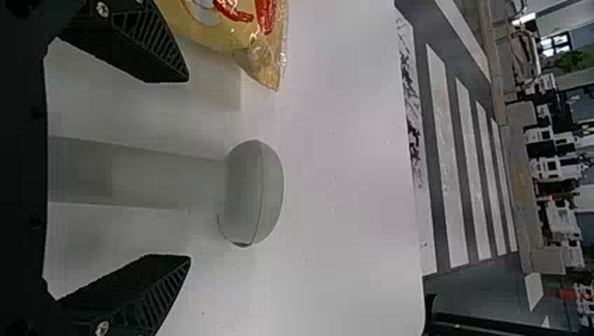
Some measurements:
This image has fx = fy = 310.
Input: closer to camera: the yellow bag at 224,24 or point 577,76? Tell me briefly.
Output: The yellow bag at 224,24 is nearer.
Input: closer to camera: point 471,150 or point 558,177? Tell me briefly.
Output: Point 471,150 is nearer.
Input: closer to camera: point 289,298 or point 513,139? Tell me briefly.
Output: Point 289,298 is nearer.
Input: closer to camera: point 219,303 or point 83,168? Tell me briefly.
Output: Point 83,168 is nearer.
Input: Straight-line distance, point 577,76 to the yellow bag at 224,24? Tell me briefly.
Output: Somewhere around 14.98 m.
